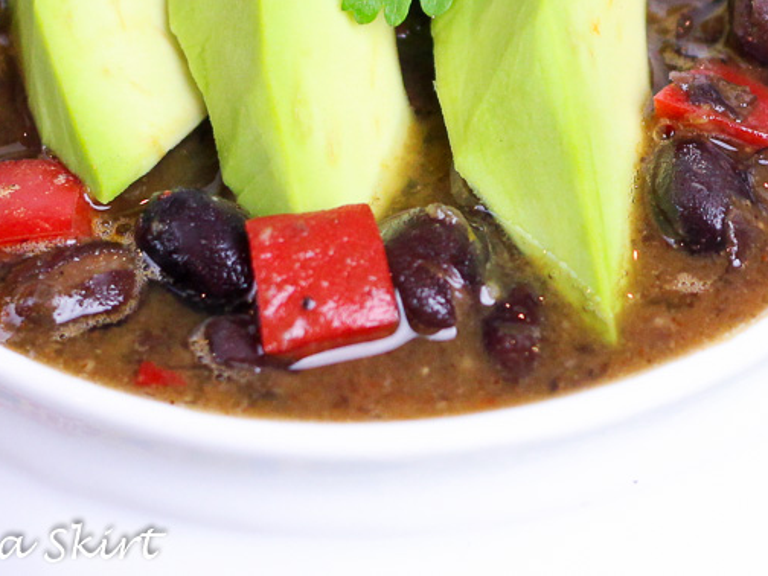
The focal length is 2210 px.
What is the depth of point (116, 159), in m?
0.200
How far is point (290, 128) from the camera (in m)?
0.194
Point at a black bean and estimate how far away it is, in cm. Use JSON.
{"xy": [70, 290], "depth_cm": 19.3}
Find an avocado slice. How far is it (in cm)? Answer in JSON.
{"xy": [584, 20], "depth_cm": 20.2}
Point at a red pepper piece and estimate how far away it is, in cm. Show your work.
Location: (320, 281)
Endpoints: (310, 212), (331, 346)
Span in pixels = √((331 - 310)² + (346 - 212)²) = 136 px
Actual span ≈ 1.2 cm
Distance from the camera = focal length × actual span / span in pixels = 2210 × 1.2 / 136 = 19.5 cm
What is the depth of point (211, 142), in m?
0.208
